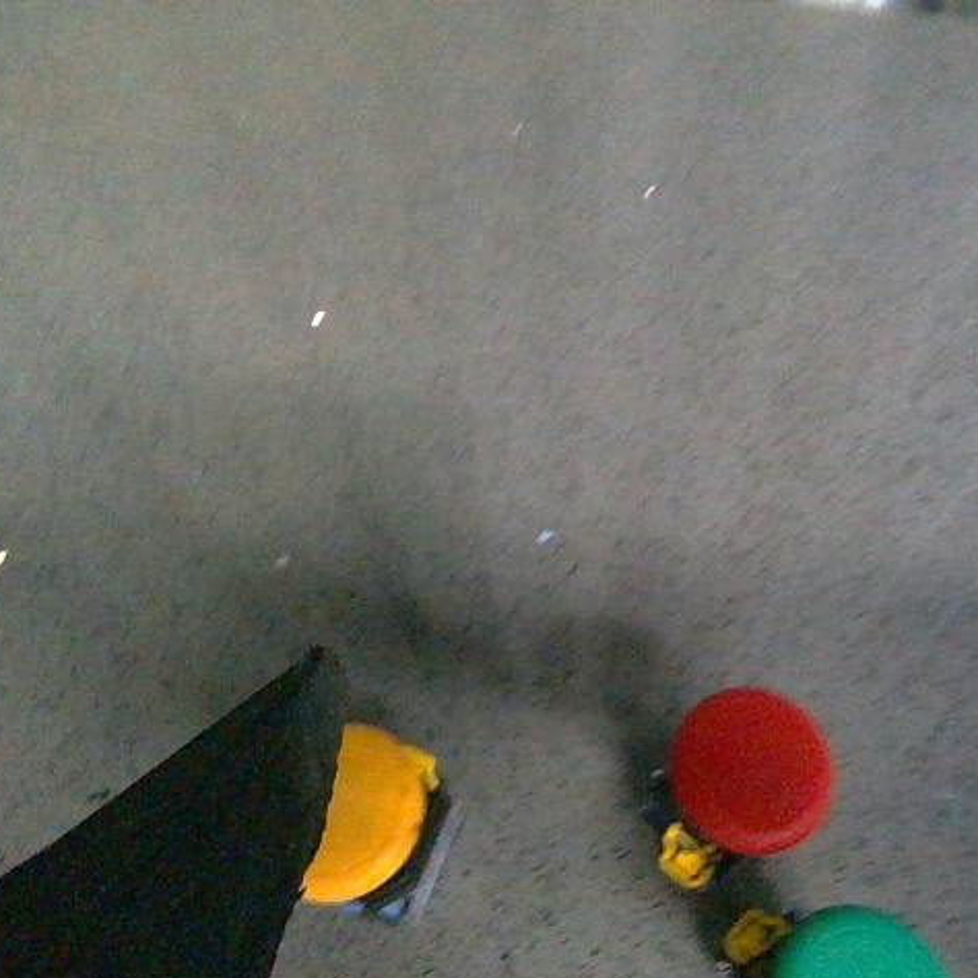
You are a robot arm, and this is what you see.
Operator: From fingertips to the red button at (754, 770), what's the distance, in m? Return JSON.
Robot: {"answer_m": 0.101}
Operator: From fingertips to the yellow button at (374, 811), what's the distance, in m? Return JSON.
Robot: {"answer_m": 0.113}
